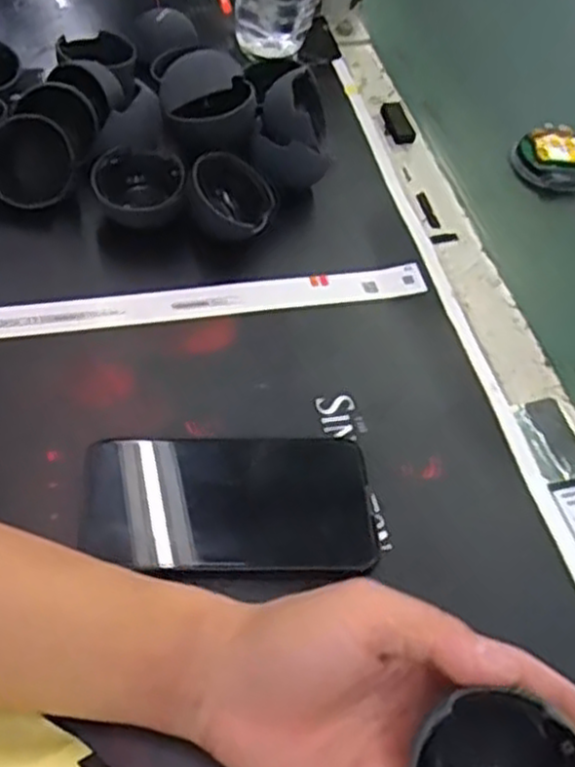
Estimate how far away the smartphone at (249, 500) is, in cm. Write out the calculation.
Edges: (82, 508), (373, 508)
Physical size across the line of sight ≈ 15.0 cm
Apparent size = 373 - 82 = 291 px
Focal length ≈ 760 px
Distance = focal length · physical size / apparent size = 760 · 15.0 / 291 = 39.2 cm
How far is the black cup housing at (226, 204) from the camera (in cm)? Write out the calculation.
Edges: (228, 153), (229, 245)
Physical size across the line of sight ≈ 6.2 cm
Apparent size = √((229 - 228)² + (245 - 153)²) = 92 px
Distance = focal length · physical size / apparent size = 760 · 6.2 / 92 = 51.2 cm
